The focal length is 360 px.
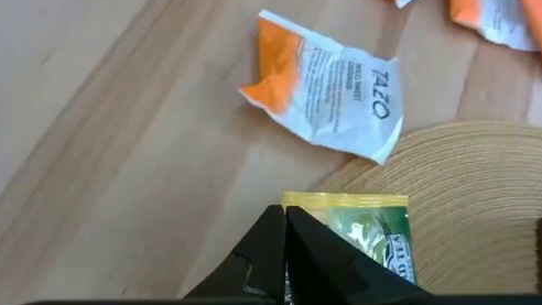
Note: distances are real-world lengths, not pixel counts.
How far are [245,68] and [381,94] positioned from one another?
0.227 ft

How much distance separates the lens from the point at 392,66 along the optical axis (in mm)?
195

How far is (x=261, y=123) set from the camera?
0.541 feet

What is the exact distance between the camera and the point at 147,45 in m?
0.164

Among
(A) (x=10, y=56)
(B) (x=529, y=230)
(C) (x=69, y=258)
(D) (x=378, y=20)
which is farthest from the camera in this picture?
(D) (x=378, y=20)

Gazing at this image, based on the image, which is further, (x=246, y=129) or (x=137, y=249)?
(x=246, y=129)

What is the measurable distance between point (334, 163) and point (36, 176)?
0.405 feet

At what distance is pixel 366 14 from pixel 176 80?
115 millimetres

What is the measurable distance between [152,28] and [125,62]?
2.3 cm

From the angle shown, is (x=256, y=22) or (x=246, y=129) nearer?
(x=246, y=129)

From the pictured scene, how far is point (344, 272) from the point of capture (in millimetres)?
66

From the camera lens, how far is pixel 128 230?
0.134 metres

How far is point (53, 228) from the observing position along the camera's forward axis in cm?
12.8

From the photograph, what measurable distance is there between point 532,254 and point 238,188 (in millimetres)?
148

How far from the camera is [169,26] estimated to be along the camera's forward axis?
170 mm

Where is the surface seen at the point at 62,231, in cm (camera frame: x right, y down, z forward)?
(-7.7, 2.9, 12.8)

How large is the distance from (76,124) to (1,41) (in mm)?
50

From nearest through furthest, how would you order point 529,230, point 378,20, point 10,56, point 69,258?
point 69,258 < point 10,56 < point 529,230 < point 378,20

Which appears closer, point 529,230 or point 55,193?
point 55,193

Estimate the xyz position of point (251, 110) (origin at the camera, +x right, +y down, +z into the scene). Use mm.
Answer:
(-9, -19, 166)

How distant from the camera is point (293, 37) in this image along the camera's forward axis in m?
0.179

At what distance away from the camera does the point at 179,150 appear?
0.494ft

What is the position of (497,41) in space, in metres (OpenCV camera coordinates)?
(0.136, -0.067, 0.223)
